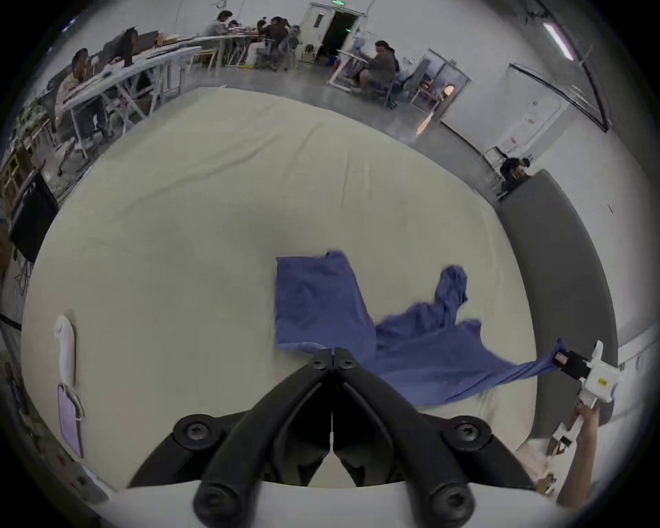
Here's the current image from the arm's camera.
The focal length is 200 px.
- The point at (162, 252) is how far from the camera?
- It's 265 mm away.
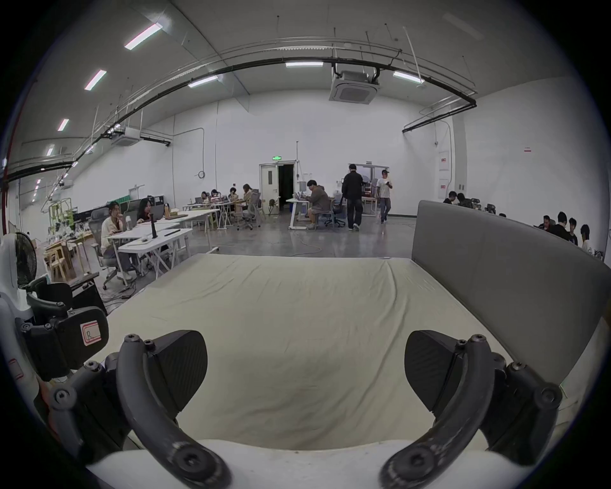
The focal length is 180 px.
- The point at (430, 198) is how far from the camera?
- It's 6599 mm away.
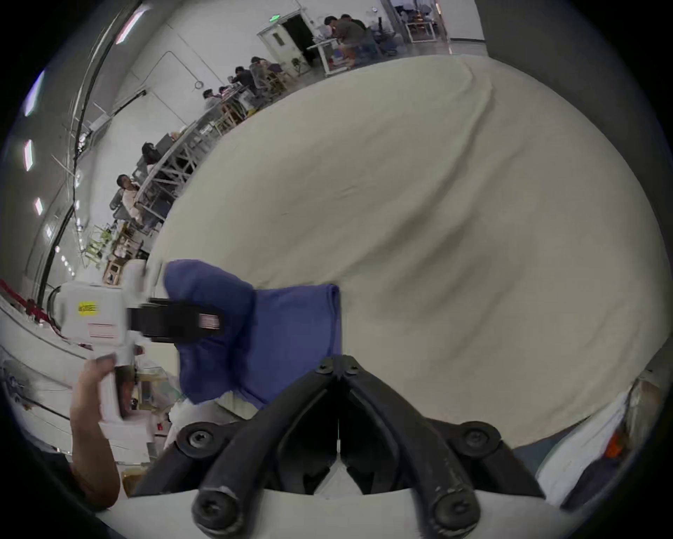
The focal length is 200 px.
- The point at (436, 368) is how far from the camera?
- It's 168 mm away.
